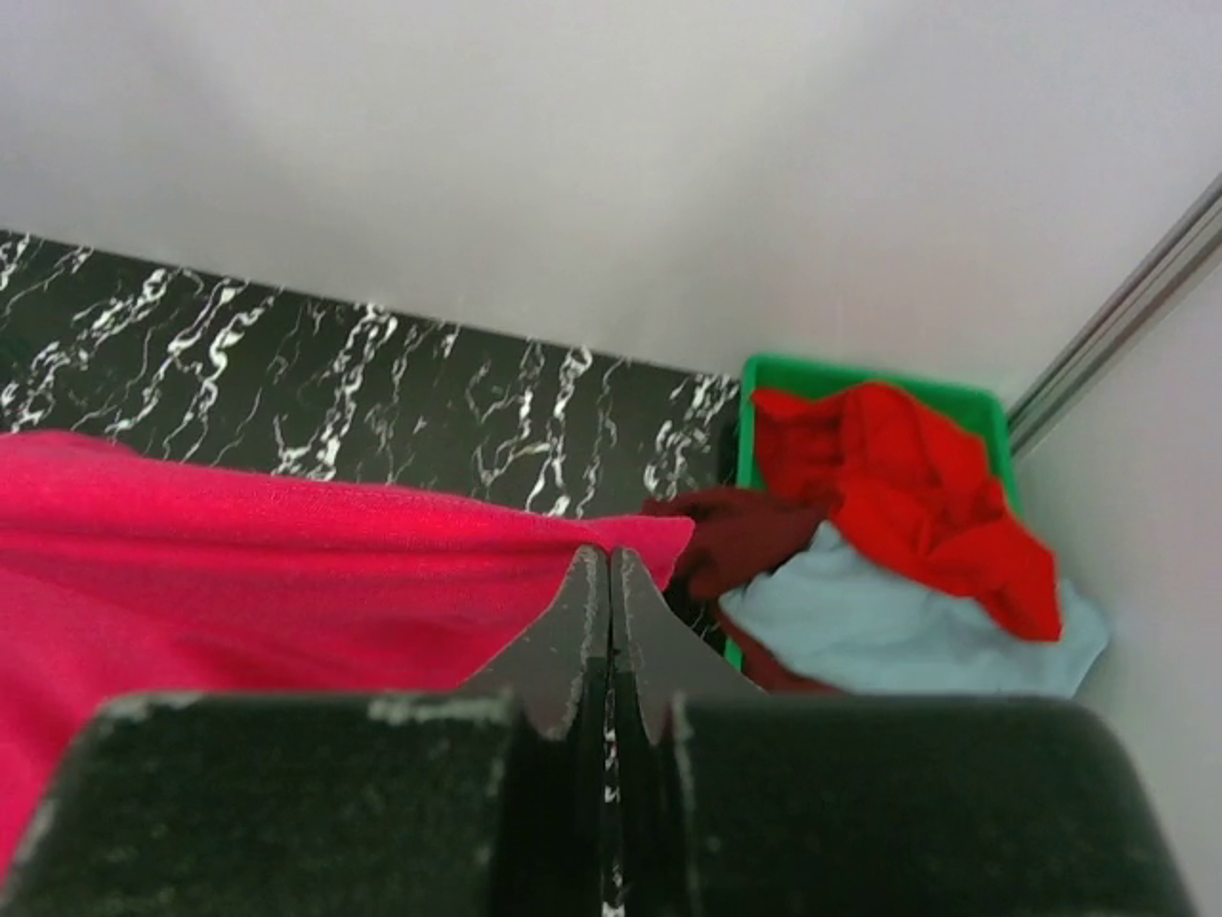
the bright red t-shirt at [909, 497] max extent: 28.5 cm
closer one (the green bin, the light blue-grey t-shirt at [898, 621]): the light blue-grey t-shirt
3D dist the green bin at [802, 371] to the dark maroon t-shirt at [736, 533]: 23.3 cm
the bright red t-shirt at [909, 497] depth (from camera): 54.9 cm
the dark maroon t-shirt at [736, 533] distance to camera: 54.6 cm
